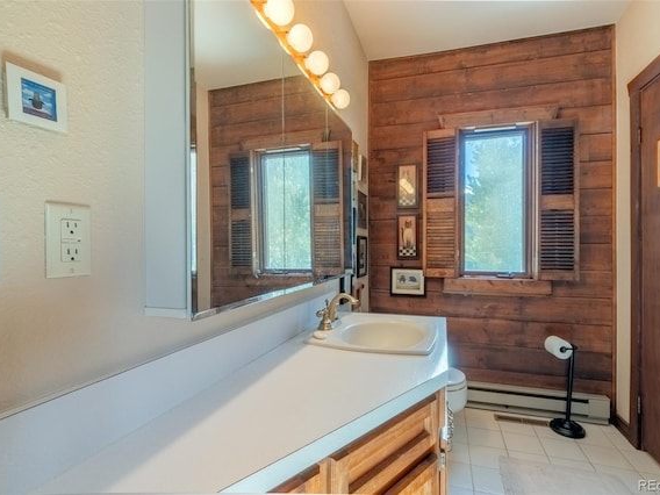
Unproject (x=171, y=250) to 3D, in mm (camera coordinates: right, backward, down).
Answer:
(-318, -691, 6)

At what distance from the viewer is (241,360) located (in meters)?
0.97

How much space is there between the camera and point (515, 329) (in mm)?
2275

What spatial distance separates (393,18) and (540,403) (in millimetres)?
2681

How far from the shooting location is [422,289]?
2447mm

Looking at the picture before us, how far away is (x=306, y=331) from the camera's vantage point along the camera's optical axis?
1.40 m

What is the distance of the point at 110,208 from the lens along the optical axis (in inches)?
25.0

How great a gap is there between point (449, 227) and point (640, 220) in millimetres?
1036

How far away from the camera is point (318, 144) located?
1534mm

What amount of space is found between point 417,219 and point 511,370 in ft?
4.05

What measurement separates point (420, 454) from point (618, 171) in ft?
7.23

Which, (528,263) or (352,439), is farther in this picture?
(528,263)

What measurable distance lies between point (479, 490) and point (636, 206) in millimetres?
1739

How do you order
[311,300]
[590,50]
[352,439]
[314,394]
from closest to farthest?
[352,439], [314,394], [311,300], [590,50]

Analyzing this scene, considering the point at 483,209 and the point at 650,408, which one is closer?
the point at 650,408

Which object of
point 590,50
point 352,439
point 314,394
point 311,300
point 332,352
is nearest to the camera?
point 352,439

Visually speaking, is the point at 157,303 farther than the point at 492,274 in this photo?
No

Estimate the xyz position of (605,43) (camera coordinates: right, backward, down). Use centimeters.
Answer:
(179, -212, -132)

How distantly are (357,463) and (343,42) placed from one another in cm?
211

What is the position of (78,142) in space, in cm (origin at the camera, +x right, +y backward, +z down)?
(-42, -58, -18)

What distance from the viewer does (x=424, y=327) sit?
1.42 metres

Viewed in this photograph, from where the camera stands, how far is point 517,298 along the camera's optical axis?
89.1 inches

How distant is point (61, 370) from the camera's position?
55 centimetres
